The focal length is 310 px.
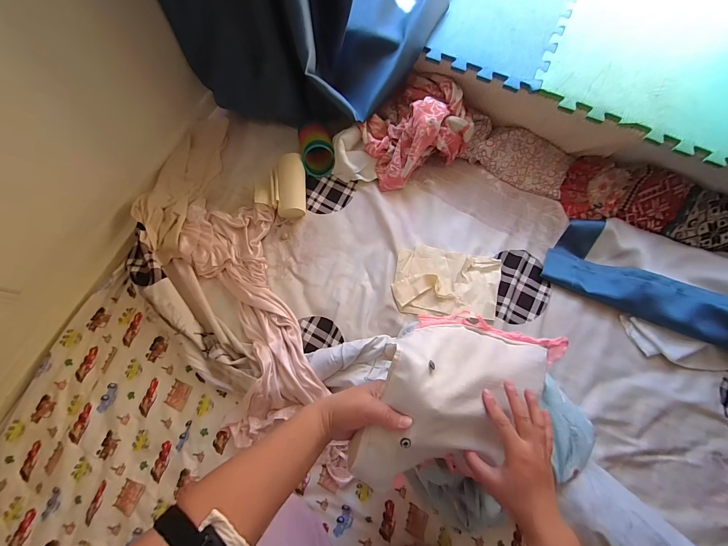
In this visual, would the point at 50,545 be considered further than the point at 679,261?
No

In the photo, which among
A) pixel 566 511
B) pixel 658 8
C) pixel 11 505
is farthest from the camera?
pixel 658 8

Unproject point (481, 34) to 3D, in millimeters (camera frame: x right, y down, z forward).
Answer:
(284, -578, 747)

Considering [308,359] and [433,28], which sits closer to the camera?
[308,359]

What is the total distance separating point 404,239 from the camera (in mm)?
807

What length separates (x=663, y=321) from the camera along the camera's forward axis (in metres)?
0.727

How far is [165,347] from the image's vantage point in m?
0.720

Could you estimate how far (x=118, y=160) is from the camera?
77.4 cm

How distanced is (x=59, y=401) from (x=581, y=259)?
1277 mm

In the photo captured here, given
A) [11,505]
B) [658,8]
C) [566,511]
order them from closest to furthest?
[566,511], [11,505], [658,8]

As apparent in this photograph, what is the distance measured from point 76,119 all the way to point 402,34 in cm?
77.6

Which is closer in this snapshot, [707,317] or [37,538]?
[37,538]

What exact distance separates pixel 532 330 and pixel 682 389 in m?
0.364

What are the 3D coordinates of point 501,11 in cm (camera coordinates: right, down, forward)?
(35.0, -66.5, 78.6)

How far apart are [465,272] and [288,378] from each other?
0.495 meters

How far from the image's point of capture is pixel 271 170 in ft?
2.711

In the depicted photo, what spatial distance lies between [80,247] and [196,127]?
0.421 meters

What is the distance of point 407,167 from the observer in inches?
31.54

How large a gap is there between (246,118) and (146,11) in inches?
11.76

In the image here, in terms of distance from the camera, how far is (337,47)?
732 mm

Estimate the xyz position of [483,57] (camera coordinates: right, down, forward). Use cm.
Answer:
(28.1, -50.7, 72.5)

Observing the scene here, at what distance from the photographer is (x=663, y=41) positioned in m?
0.754

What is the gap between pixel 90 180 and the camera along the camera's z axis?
735 mm
